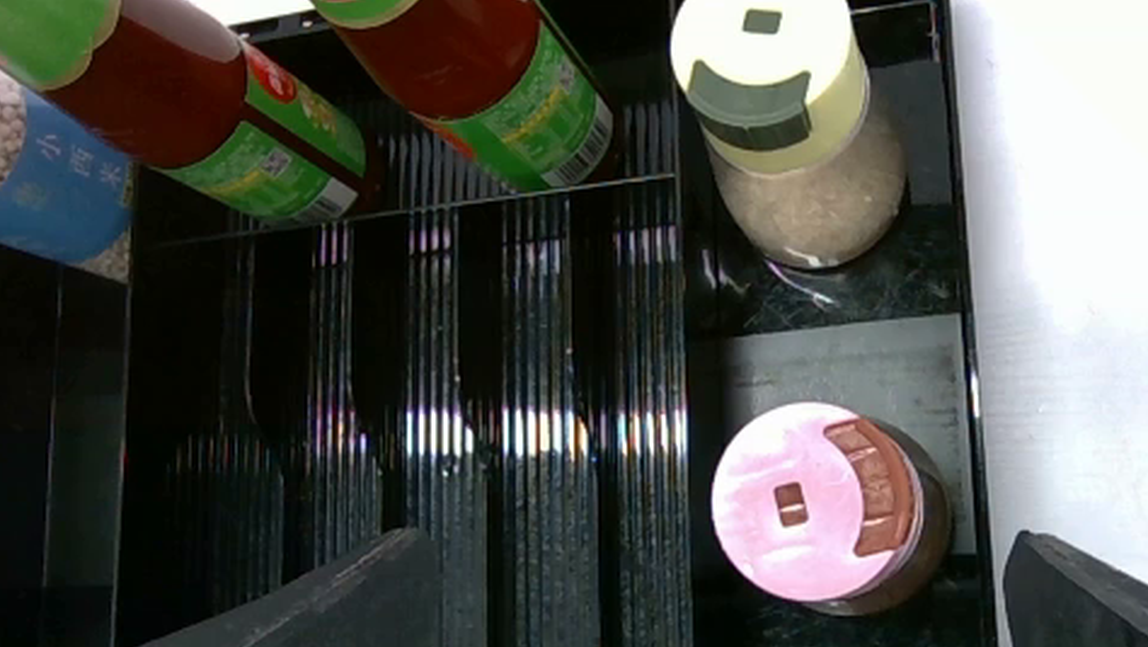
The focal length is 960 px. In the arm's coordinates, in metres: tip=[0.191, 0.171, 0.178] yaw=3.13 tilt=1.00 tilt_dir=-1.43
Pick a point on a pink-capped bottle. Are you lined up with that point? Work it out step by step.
Pink-capped bottle: pixel (814, 507)
Going straight down, the gripper lands at: (794, 548)
Offset right in the image ≈ 0.005 m
Offset up in the image ≈ 0.009 m
Image right, in the arm's axes = (cos(yaw), sin(yaw)) = (cos(3.13), sin(3.13)) = (-1.000, 0.012)
Image up, in the arm's axes = (-sin(yaw), cos(yaw)) = (-0.012, -1.000)
Move = offset right × image right + offset up × image up = 0.005 × (-1.000, 0.012) + 0.009 × (-0.012, -1.000) = (-0.005, -0.009) m
New position = tip + move = (0.191, 0.171) + (-0.005, -0.009) = (0.186, 0.162) m
Distance to move = √((-0.005)² + (-0.009)²) = 0.010 m
Lined up (within 0.02 m)? 0.010 < 0.02, so yes
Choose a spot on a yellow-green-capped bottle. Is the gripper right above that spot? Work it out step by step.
Yellow-green-capped bottle: pixel (773, 83)
Going straight down, the gripper lands at: (794, 548)
Offset right in the image ≈ -0.003 m
Offset up in the image ≈ 0.115 m
Image right, in the arm's axes = (cos(yaw), sin(yaw)) = (cos(3.13), sin(3.13)) = (-1.000, 0.012)
Image up, in the arm's axes = (-sin(yaw), cos(yaw)) = (-0.012, -1.000)
Move = offset right × image right + offset up × image up = -0.003 × (-1.000, 0.012) + 0.115 × (-0.012, -1.000) = (0.002, -0.115) m
New position = tip + move = (0.191, 0.171) + (0.002, -0.115) = (0.193, 0.056) m
Distance to move = √(0.002² + (-0.115)²) = 0.115 m
Lined up (within 0.02 m)? 0.115 ≥ 0.02, so no
